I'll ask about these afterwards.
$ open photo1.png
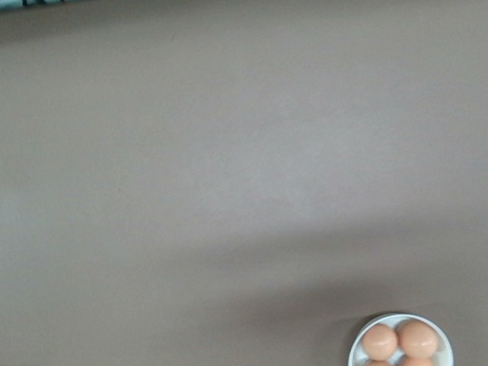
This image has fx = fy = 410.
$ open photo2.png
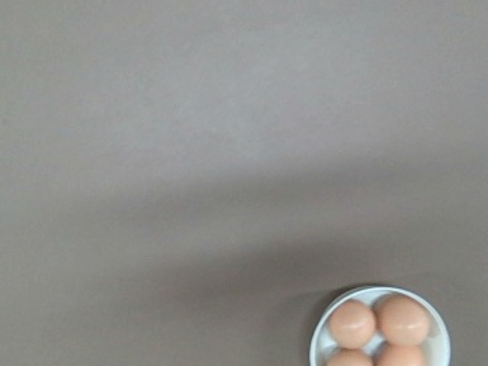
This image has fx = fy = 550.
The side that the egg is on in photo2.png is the right.
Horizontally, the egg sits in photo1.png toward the right.
